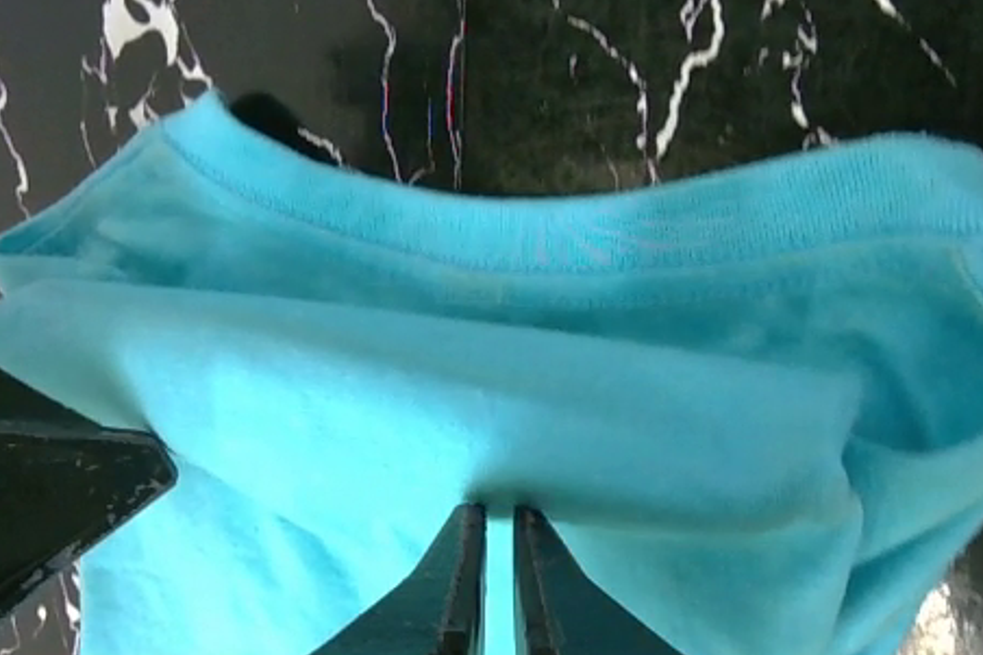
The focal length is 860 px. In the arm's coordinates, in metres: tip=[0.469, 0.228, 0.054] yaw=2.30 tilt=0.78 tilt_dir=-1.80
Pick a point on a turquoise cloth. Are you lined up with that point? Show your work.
Turquoise cloth: pixel (766, 381)
Where the gripper would land if it went straight down: (499, 522)
Error right in the image ≈ 0.040 m
Error up in the image ≈ 0.025 m
Image right, in the arm's axes = (cos(yaw), sin(yaw)) = (cos(2.30), sin(2.30)) = (-0.666, 0.746)
Image up, in the arm's axes = (-sin(yaw), cos(yaw)) = (-0.746, -0.666)
Move = error right × image right + error up × image up = 0.040 × (-0.666, 0.746) + 0.025 × (-0.746, -0.666) = (-0.045, 0.013) m
New position = tip + move = (0.469, 0.228) + (-0.045, 0.013) = (0.424, 0.241) m
Distance to move = √((-0.045)² + 0.013²) = 0.047 m
Lined up (within 0.02 m)? 0.047 ≥ 0.02, so no
